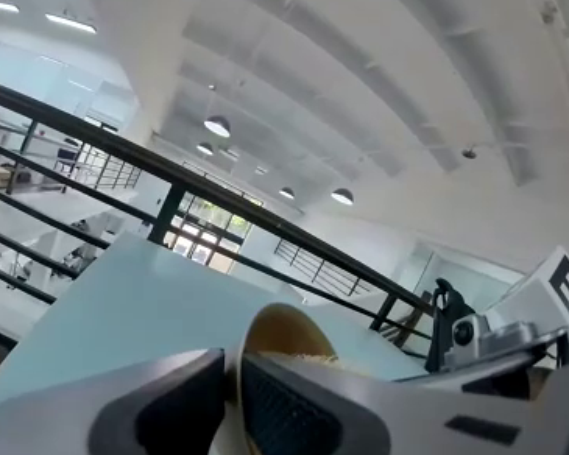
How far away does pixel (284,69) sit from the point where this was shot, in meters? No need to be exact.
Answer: Approx. 4.04 meters
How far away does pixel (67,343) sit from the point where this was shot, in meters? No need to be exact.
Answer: Approx. 0.16 meters
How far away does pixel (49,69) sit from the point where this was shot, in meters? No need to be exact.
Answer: Approx. 2.81 meters
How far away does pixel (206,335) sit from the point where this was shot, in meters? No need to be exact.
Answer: Approx. 0.35 meters
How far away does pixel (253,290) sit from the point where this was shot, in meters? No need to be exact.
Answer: Approx. 0.74 meters
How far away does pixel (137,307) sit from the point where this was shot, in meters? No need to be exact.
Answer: Approx. 0.30 meters
